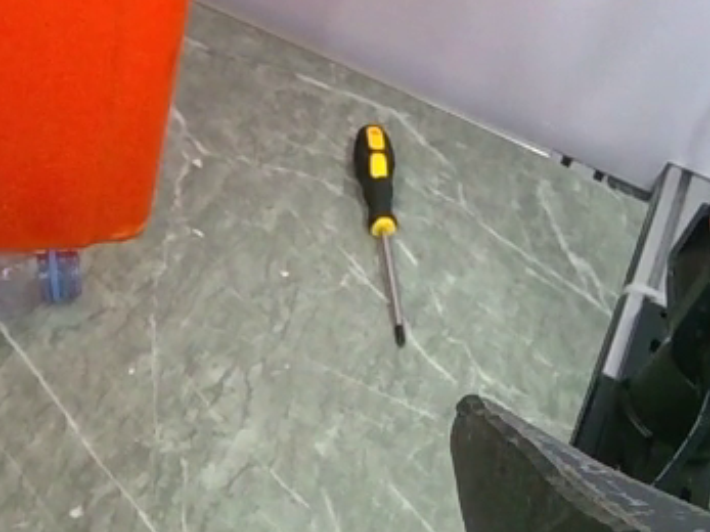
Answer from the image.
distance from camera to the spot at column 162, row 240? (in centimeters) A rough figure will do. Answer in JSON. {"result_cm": 59}
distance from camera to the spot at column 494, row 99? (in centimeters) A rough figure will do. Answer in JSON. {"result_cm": 83}
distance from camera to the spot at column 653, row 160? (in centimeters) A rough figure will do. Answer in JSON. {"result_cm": 81}
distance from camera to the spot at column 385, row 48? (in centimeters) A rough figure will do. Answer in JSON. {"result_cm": 84}
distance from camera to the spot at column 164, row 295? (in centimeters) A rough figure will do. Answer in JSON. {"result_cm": 56}
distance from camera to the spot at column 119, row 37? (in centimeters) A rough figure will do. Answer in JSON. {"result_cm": 46}
